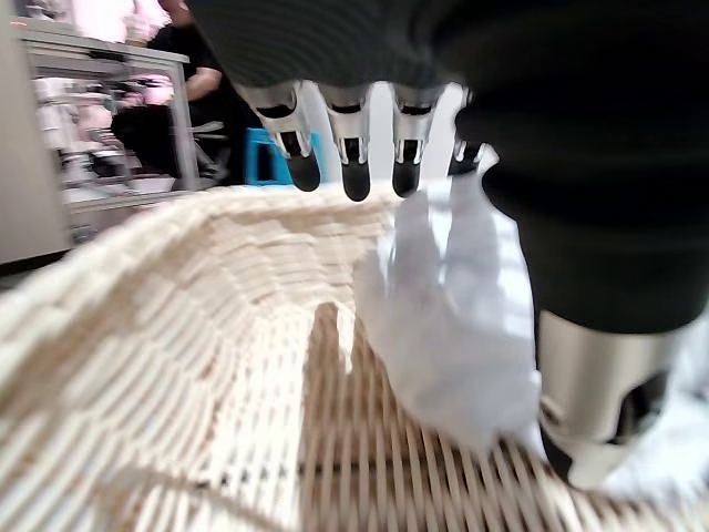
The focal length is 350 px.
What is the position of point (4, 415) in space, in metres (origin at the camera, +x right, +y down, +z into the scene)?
(-0.092, 0.033, 0.088)

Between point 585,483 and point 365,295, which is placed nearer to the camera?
point 585,483

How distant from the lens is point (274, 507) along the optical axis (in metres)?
0.11

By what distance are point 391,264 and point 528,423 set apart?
71 mm

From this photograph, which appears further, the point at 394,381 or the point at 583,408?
the point at 394,381

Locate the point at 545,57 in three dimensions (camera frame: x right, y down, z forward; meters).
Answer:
(0.023, -0.029, 0.044)

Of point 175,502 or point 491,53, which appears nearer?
point 491,53

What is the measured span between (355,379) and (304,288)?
73 mm

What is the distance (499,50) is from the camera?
0.05m

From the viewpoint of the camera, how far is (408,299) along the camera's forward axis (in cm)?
12.4

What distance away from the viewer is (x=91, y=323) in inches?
4.52

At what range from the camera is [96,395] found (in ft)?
0.37

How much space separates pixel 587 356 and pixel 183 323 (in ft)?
0.48

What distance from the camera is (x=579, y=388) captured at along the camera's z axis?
0.212 ft

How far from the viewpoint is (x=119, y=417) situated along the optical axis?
0.12 metres

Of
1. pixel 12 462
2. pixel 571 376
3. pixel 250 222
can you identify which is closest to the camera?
pixel 571 376

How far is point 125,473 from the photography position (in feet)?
0.36

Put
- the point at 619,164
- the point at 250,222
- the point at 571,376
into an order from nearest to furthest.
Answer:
the point at 619,164
the point at 571,376
the point at 250,222

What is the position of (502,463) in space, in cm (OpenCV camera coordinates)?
(4.7, 6.0, 11.8)

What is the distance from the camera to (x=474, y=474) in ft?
0.38

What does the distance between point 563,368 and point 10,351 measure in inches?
5.24
